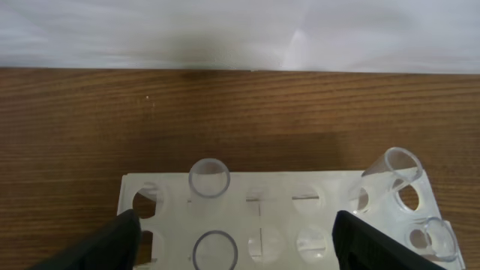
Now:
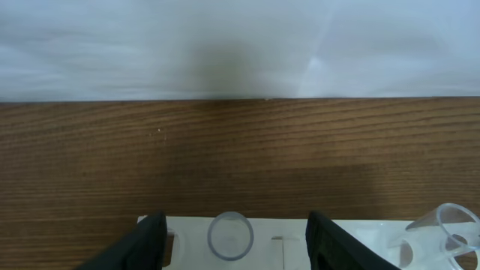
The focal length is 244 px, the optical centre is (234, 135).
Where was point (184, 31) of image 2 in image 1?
out of view
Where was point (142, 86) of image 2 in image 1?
[130, 53]
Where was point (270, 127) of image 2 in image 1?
[255, 97]
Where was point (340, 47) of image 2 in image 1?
[323, 19]
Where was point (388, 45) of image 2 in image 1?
[366, 19]
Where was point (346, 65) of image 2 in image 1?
[327, 38]
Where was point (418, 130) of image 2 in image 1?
[388, 103]
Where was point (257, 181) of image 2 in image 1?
[243, 145]
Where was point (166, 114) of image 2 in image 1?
[153, 82]
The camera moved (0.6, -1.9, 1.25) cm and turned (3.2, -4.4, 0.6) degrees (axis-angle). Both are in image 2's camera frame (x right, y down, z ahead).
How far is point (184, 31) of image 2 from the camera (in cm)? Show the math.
Same point in image 1: out of view, so can't triangulate
Estimated depth ≈ 19.2 cm
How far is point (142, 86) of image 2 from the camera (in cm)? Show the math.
Same point in image 1: (130, 53)
Lens distortion: small
Without the rotation = (130, 53) rotated by (-3.2, 4.4, -0.6) degrees = (152, 71)
Disparity in y = 71 − 86 = -15 px
Pixels from centre = 71 − 135 = -64 px
Depth = (focal length × move down − pixels from centre × move ahead) / disparity = (244 × (-1.9) − (-64) × 1.25) / (-15) = (-463.6 − (-80)) / (-15) = -383.6 / (-15) = 25.6 cm
